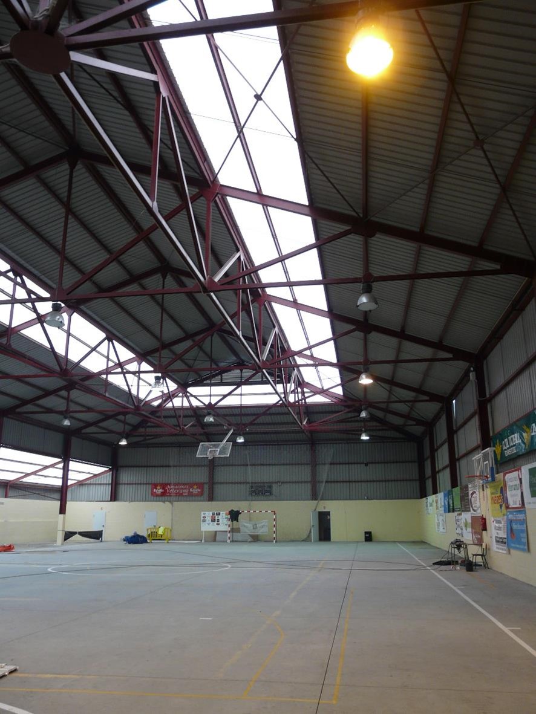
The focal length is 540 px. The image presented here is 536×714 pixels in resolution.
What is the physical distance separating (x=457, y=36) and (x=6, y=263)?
717 inches

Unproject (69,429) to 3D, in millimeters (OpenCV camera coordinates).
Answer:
(-15723, 5744, 42750)

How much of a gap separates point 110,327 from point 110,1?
19.2m

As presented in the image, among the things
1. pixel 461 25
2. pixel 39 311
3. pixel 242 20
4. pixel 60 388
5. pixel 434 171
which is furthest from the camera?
pixel 60 388

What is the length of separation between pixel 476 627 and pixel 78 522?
42.6m

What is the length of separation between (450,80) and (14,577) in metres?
19.9

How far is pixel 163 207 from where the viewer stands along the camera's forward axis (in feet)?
64.1

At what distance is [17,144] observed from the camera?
644 inches

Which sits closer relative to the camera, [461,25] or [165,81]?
[461,25]

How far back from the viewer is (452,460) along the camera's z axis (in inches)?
1137

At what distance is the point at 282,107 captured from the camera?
1223 centimetres

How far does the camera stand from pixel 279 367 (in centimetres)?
2450

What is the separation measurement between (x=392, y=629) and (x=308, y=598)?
404 centimetres

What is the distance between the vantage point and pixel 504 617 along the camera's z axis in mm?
11117

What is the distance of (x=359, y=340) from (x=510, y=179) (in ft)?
47.3

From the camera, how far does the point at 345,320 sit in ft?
75.6

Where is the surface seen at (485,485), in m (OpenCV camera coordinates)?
(8.44, 4.98, 20.97)

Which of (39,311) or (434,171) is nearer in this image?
(434,171)

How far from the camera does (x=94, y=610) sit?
1218 centimetres

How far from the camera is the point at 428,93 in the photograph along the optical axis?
10.5m

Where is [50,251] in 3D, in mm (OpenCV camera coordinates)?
(-8717, -4219, 21656)

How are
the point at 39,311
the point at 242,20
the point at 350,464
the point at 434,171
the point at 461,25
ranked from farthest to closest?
1. the point at 350,464
2. the point at 39,311
3. the point at 434,171
4. the point at 461,25
5. the point at 242,20

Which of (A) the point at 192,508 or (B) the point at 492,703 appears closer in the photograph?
(B) the point at 492,703
